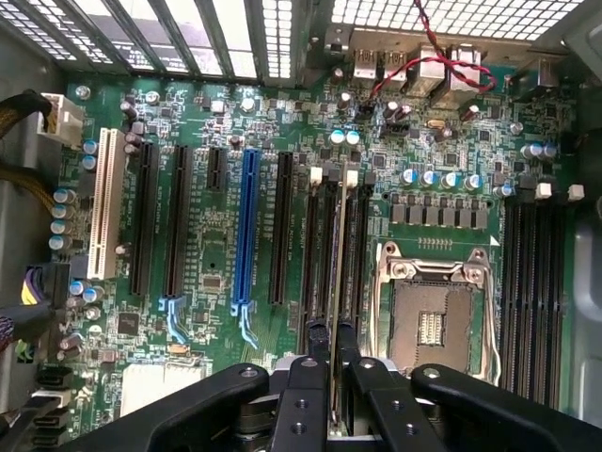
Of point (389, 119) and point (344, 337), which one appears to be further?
point (389, 119)

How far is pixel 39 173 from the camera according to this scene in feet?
0.69

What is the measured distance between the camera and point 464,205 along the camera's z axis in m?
0.23

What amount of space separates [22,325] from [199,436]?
0.373 ft

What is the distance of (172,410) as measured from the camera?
0.273 ft

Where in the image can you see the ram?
[338, 236]

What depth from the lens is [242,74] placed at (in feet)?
0.72

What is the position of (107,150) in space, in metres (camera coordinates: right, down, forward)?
(-0.109, -0.045, 0.208)

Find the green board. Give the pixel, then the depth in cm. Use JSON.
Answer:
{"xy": [207, 255], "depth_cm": 22.4}

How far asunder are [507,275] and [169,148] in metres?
0.22

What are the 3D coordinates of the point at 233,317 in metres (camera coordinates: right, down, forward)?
(-0.040, 0.053, 0.222)

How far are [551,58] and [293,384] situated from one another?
0.23m

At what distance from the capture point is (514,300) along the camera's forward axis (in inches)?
8.94

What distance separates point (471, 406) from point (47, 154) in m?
0.24

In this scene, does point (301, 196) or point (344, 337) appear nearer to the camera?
point (344, 337)

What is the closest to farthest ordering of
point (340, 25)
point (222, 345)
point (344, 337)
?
point (344, 337)
point (340, 25)
point (222, 345)

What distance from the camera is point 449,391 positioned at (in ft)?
0.31

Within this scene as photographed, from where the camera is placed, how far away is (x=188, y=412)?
0.08 m

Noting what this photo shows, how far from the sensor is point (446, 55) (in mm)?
207
